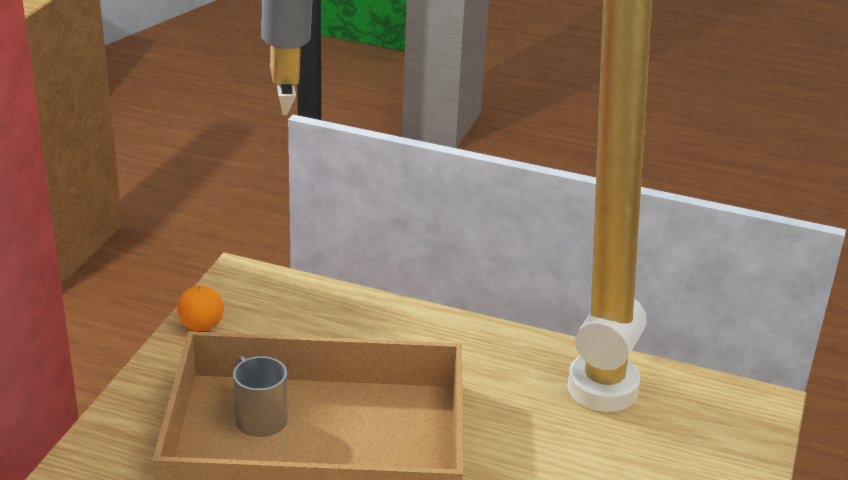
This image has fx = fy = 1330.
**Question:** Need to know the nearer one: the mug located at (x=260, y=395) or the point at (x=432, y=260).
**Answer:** The mug located at (x=260, y=395).

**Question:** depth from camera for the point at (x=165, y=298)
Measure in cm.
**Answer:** Approximately 357 centimeters.

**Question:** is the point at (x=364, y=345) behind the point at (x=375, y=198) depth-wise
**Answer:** No.

